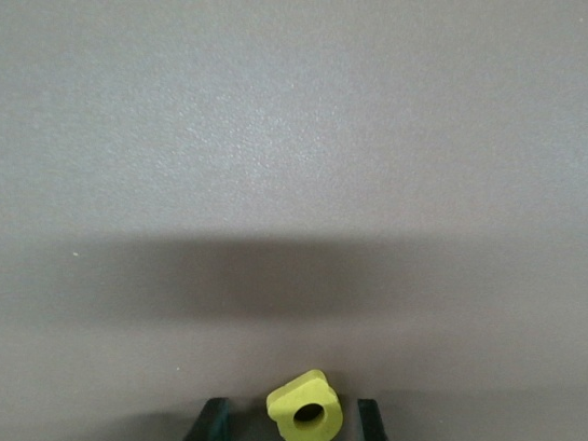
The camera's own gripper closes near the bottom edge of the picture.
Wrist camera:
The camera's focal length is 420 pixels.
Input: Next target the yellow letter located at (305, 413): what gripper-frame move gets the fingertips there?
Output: Right: 0.6 cm, then up: 0.6 cm, then back: 0.6 cm.
